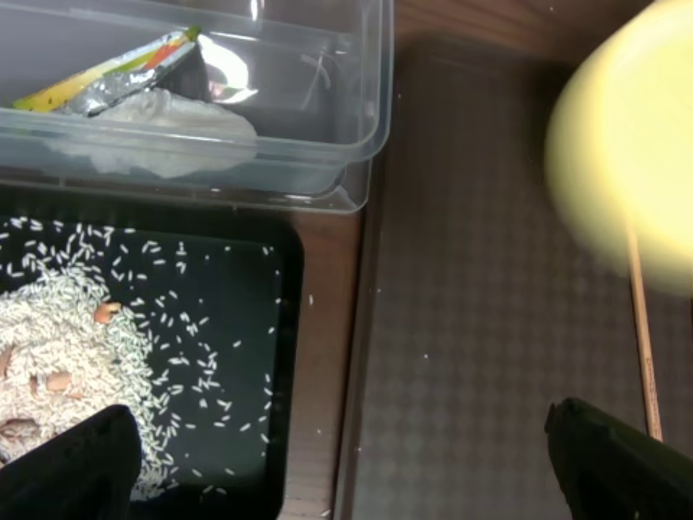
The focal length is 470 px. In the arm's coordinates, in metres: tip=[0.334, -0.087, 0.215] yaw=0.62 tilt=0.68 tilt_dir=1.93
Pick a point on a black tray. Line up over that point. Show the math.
Black tray: pixel (241, 276)
Where the gripper would land: (268, 375)
Offset right in the image ~ -0.020 m
Offset up in the image ~ 0.065 m
Image right, in the arm's axes = (cos(yaw), sin(yaw)) = (cos(0.62), sin(0.62)) = (0.814, 0.581)
Image up, in the arm's axes = (-sin(yaw), cos(yaw)) = (-0.581, 0.814)
Move = offset right * image right + offset up * image up = -0.020 * (0.814, 0.581) + 0.065 * (-0.581, 0.814) = (-0.054, 0.041) m
Goal = tip + move = (0.334, -0.087) + (-0.054, 0.041) = (0.280, -0.046) m
Distance to move = sqrt((-0.054)**2 + 0.041**2) = 0.068 m
Lined up to begin with (within 0.02 m)? 0.068 >= 0.02, so no
